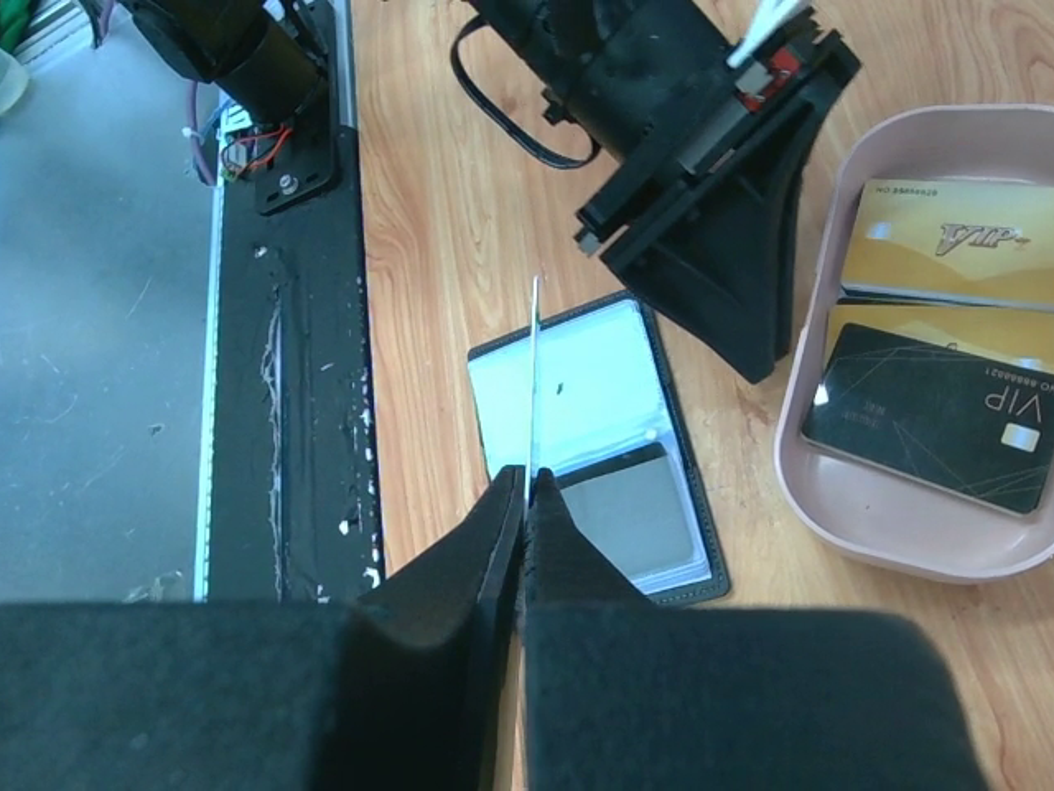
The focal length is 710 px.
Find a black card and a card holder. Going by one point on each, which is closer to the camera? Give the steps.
Black card: pixel (937, 412), depth ≈ 27.8 cm
Card holder: pixel (611, 432), depth ≈ 33.7 cm
Comparison: 27.8 < 33.7
Answer: black card
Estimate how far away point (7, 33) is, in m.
0.814
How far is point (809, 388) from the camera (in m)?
0.301
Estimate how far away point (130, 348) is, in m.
0.521
